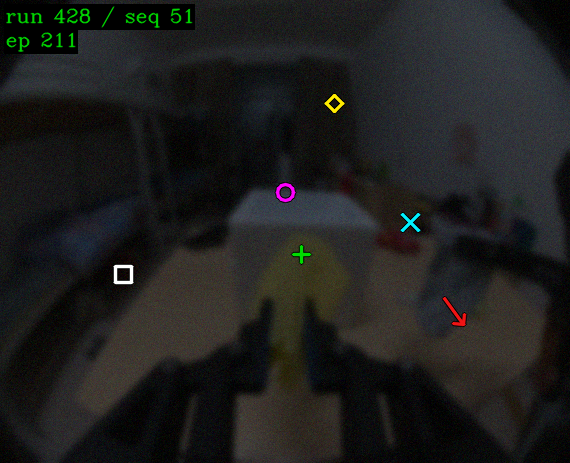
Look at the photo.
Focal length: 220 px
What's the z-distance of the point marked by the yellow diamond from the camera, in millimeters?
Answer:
3100 mm.
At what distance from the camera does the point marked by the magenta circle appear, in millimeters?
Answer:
382 mm.
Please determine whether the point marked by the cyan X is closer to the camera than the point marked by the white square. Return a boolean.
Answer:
True
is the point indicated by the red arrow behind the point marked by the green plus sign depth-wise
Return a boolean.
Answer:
True
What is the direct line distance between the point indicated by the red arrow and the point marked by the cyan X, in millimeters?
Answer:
833 mm.
